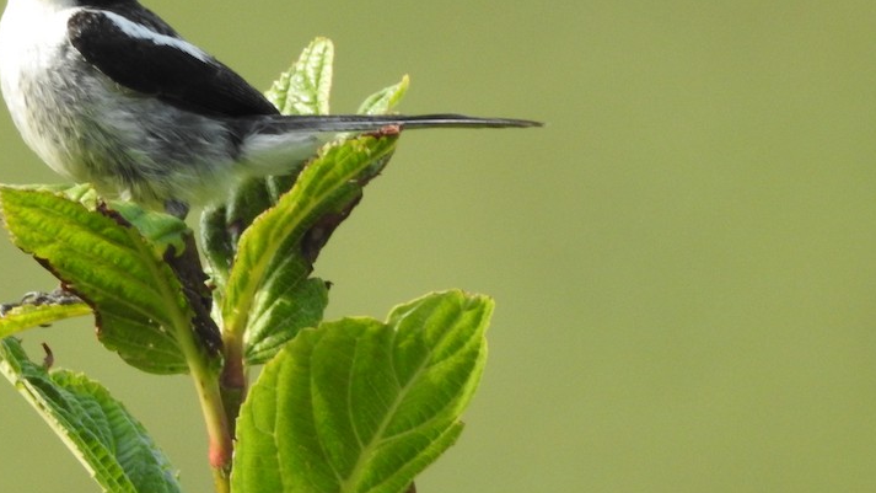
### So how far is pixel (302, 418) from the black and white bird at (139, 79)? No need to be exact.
0.23 m.

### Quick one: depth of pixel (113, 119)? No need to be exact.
0.54 m.

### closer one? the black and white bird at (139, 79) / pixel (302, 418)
Pixel (302, 418).

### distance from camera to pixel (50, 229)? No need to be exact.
0.34 m.

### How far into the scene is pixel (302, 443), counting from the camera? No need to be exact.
0.33 m.

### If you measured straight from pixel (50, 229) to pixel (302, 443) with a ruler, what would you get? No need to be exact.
0.05 m.

